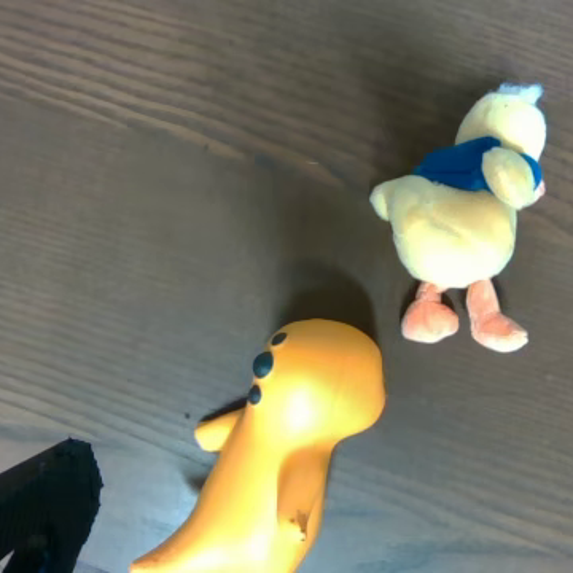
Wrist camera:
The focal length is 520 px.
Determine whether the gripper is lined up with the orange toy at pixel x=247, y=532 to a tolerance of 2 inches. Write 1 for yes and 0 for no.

0

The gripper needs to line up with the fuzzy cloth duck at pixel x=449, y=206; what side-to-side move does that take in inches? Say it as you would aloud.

two inches right

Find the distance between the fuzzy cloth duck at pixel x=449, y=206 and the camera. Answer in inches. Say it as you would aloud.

ten inches

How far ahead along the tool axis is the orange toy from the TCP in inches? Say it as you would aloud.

three inches

